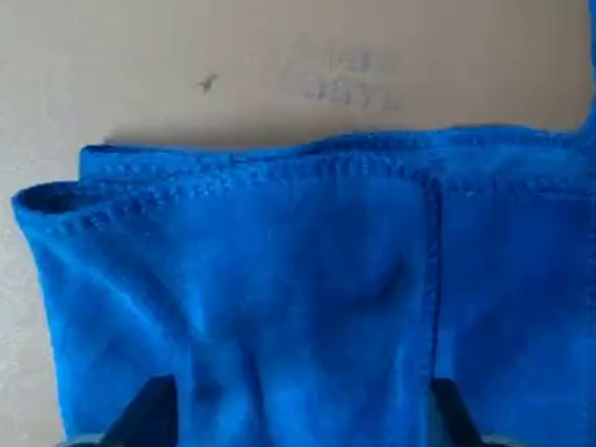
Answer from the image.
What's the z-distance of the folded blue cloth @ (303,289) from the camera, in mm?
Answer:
~147 mm
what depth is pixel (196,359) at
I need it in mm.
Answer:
~155 mm
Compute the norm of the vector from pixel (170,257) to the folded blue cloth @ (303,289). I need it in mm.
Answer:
~38 mm
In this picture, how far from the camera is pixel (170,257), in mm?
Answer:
~146 mm
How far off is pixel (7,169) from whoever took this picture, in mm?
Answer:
~158 mm
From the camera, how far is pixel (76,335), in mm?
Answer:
~154 mm
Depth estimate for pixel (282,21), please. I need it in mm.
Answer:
~145 mm
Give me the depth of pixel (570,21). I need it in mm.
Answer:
~142 mm
